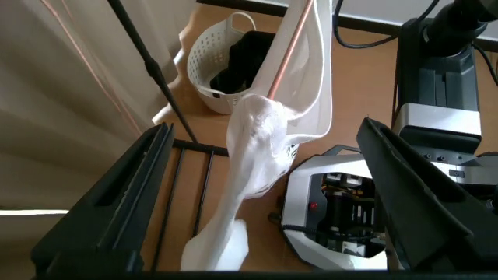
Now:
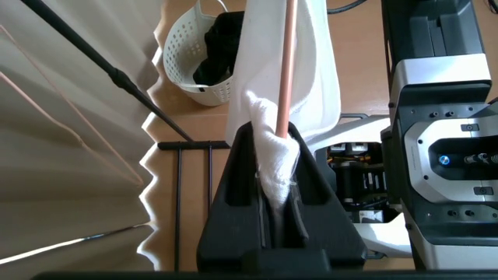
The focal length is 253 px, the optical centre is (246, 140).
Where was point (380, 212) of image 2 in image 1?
[362, 247]
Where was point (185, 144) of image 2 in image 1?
[190, 144]
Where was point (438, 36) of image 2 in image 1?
[441, 89]
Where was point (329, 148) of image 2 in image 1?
[325, 176]
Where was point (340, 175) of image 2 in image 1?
[331, 203]
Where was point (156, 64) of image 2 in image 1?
[176, 64]
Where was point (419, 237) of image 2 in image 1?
[395, 263]
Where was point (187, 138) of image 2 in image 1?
[194, 138]
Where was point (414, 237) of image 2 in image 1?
[391, 263]
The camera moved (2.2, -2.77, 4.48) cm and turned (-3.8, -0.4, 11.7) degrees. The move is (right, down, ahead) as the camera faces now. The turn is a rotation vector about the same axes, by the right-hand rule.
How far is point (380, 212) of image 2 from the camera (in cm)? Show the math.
Same point in image 1: (362, 247)
Lens distortion: small
With the camera's turn undone = (362, 247) rotated by (3.8, 0.4, -11.7) degrees = (379, 203)
Shift in y = 203 - 212 = -9 px, too small to triangulate
Depth: about 100.1 cm
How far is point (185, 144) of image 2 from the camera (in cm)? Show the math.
Same point in image 1: (190, 144)
Lens distortion: small
With the camera's turn undone = (190, 144) rotated by (3.8, 0.4, -11.7) degrees = (192, 138)
Shift in x = 192 - 185 = 7 px, too small to triangulate
Depth: about 136.9 cm
